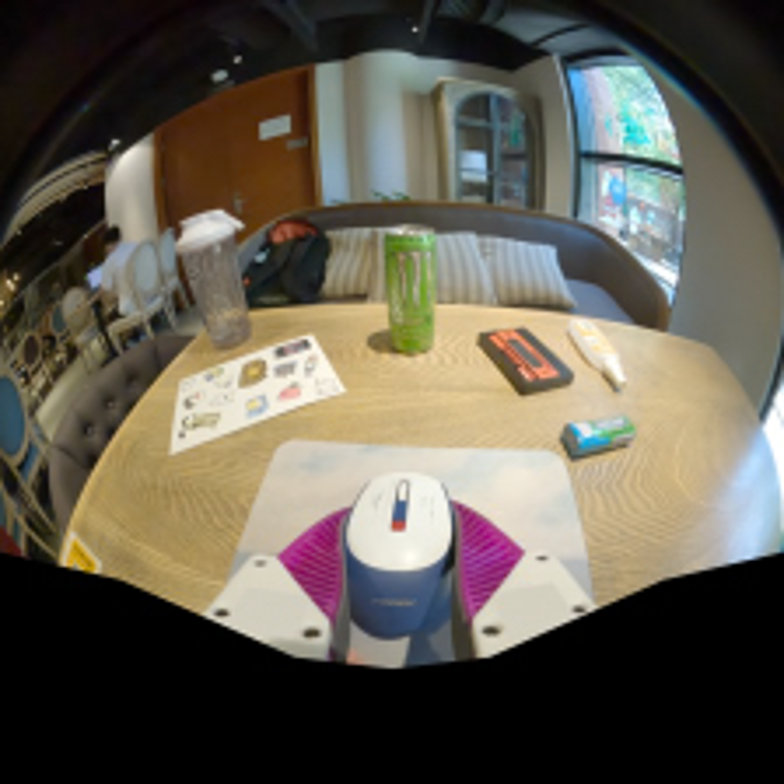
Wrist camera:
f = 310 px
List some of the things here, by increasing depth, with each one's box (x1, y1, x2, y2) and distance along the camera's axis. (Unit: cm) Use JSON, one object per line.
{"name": "blue and green pack", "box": [560, 416, 637, 458], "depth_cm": 24.0}
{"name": "green can", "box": [385, 224, 438, 354], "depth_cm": 30.6}
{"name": "clear plastic cup", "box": [178, 210, 252, 350], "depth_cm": 32.8}
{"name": "black and red cassette", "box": [480, 329, 574, 396], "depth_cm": 35.7}
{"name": "sticker sheet", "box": [172, 336, 346, 455], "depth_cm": 36.0}
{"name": "white bottle", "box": [567, 318, 626, 392], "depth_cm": 38.6}
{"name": "striped pillow", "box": [480, 234, 578, 312], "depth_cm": 103.0}
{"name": "striped pillow", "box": [368, 231, 497, 304], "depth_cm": 104.7}
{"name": "gray sofa", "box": [238, 200, 668, 332], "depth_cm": 109.6}
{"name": "black backpack", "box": [245, 228, 329, 308], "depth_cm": 111.6}
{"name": "striped pillow", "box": [322, 228, 374, 298], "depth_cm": 119.2}
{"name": "white chair", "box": [158, 228, 189, 315], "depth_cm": 221.0}

